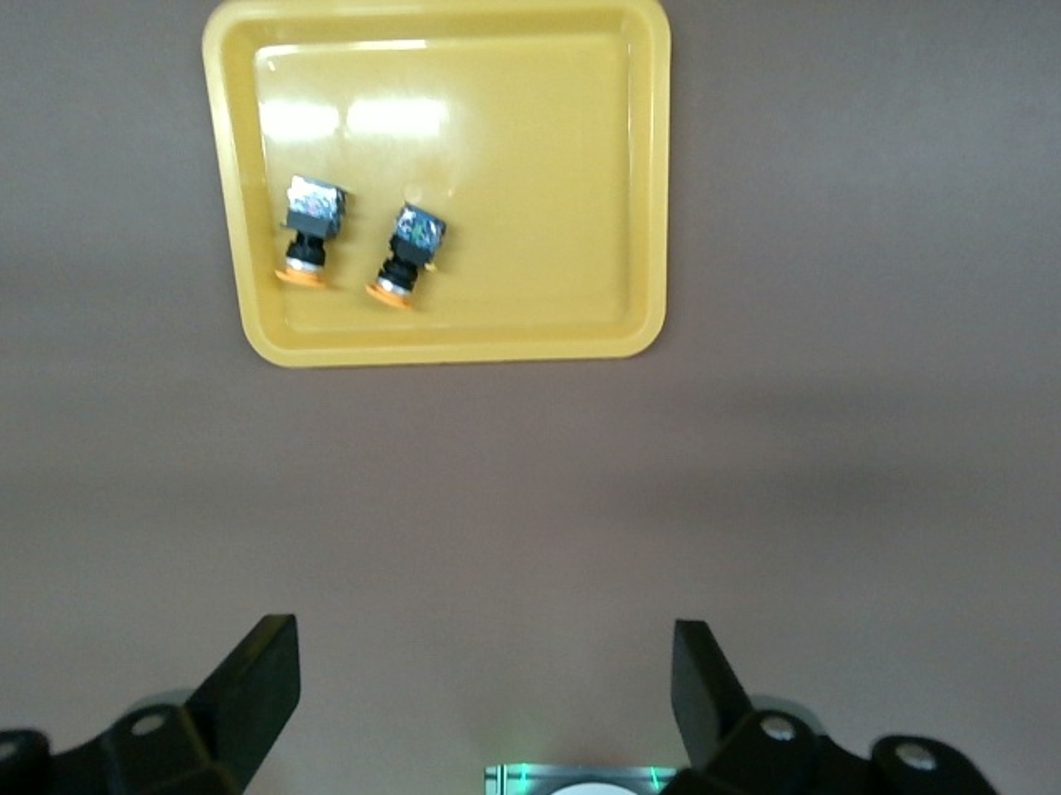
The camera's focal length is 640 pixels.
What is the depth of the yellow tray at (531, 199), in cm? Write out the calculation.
Actual size ≈ 33.5 cm
Opposite edges: (222, 183), (667, 183)
Apparent size = 667 - 222 = 445 px
Distance from the camera = focal length * actual size / apparent size = 640 * 33.5 / 445 = 48.2 cm
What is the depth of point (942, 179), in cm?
49.7
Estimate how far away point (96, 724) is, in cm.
63.5
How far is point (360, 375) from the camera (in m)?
0.543
